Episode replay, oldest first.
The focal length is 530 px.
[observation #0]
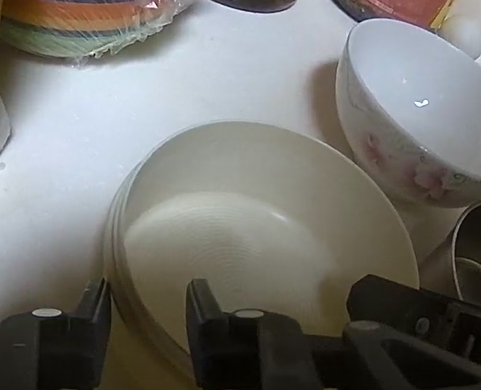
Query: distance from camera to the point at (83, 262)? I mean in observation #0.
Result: about 21.1 cm
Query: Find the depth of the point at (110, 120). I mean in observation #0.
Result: about 26.4 cm
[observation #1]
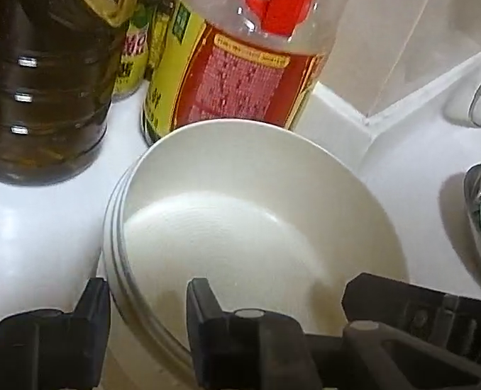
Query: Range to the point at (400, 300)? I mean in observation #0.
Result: about 16.4 cm
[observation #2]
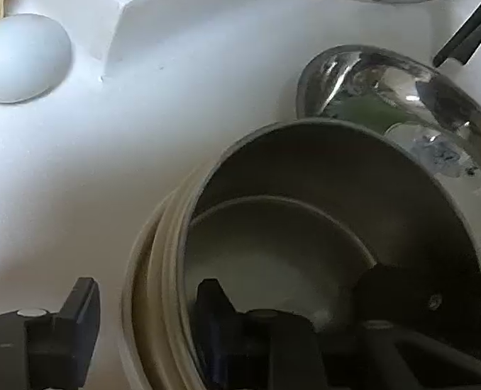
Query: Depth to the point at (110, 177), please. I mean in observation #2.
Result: about 25.3 cm
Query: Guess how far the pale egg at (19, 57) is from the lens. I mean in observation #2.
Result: about 23.1 cm
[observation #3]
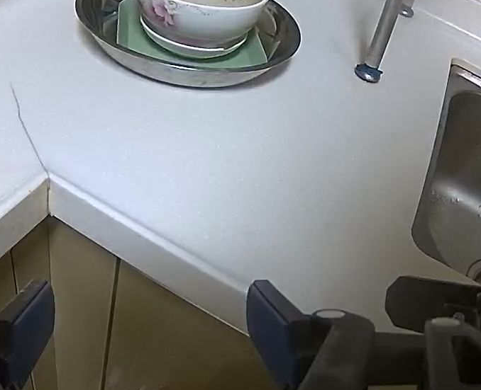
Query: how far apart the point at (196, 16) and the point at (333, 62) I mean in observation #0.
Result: about 10.4 cm
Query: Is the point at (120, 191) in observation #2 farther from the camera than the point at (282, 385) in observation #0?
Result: yes
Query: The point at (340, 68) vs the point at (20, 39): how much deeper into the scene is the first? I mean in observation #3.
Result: about 9.4 cm
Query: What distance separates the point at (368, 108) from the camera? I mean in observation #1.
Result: about 41.5 cm
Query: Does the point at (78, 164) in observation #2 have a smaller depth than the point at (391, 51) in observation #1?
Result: yes
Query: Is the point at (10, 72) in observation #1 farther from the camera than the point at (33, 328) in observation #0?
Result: yes
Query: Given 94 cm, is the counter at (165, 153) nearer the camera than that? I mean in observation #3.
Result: yes
